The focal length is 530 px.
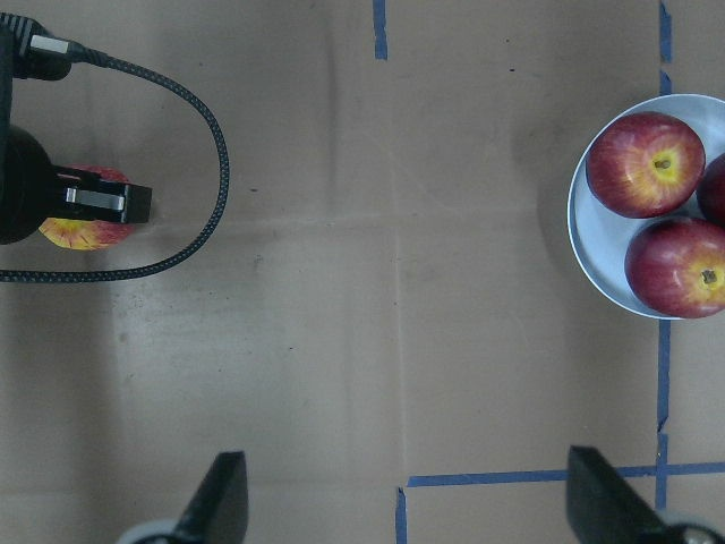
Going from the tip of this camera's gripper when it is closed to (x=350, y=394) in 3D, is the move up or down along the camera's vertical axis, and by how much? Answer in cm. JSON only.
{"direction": "down", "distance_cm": 5.0}

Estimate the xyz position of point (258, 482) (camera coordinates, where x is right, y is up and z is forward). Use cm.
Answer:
(-9.6, -19.0, 48.0)

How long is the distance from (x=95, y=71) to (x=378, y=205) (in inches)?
10.27

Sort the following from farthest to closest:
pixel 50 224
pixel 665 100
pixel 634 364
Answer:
pixel 634 364, pixel 665 100, pixel 50 224

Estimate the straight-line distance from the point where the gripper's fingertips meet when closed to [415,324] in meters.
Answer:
0.302

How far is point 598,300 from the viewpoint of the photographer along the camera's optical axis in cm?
45.6

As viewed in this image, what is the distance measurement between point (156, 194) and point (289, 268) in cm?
12.9

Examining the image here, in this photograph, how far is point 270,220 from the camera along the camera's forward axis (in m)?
0.451

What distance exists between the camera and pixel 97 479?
48.1cm

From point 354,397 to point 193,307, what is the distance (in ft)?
0.533

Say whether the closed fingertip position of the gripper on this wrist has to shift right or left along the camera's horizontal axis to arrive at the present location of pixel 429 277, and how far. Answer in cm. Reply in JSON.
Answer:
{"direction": "right", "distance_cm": 4.5}

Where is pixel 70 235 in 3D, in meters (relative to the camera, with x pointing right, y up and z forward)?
(-0.220, 0.029, 0.394)

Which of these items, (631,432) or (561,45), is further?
(631,432)

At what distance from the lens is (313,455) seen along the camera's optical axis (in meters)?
0.477

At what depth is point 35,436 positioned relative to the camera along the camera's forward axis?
1.563 feet

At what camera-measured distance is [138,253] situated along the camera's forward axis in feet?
1.493

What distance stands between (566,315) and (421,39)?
0.265m

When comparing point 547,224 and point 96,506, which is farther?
point 96,506

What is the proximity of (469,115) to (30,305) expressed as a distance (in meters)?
0.415

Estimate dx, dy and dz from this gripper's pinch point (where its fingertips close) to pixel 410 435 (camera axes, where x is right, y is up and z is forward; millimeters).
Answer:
(30, -88, 313)

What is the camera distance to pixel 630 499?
116mm

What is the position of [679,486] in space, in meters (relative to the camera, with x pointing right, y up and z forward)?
(0.287, -0.194, 0.476)

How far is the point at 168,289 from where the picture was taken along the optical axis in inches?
18.08

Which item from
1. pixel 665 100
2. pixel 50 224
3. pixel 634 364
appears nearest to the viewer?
pixel 50 224

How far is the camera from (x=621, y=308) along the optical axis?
0.456 metres

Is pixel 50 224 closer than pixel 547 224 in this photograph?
Yes

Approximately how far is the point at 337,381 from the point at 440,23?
0.315 meters
